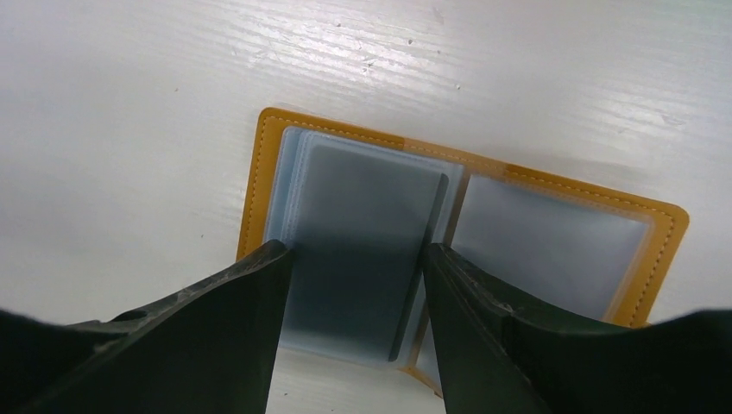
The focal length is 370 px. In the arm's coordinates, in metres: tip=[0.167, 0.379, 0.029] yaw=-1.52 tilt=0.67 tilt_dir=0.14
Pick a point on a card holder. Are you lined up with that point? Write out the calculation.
Card holder: at (362, 193)
Where the gripper would land if lowered straight down: (357, 248)
Error right in the image: about 0.002 m
Error up in the image: about 0.022 m
Image right, in the arm's axes = (cos(yaw), sin(yaw)) = (cos(-1.52), sin(-1.52)) = (0.051, -0.999)
Image up, in the arm's axes = (-sin(yaw), cos(yaw)) = (0.999, 0.051)
Move = error right * image right + error up * image up = 0.002 * (0.051, -0.999) + 0.022 * (0.999, 0.051) = (0.022, -0.001) m
Goal = tip + move = (0.167, 0.379) + (0.022, -0.001) = (0.189, 0.378) m
Length of the move = sqrt(0.022^2 + (-0.001)^2) = 0.022 m
Lined up (within 0.02 m)? 0.022 >= 0.02, so no
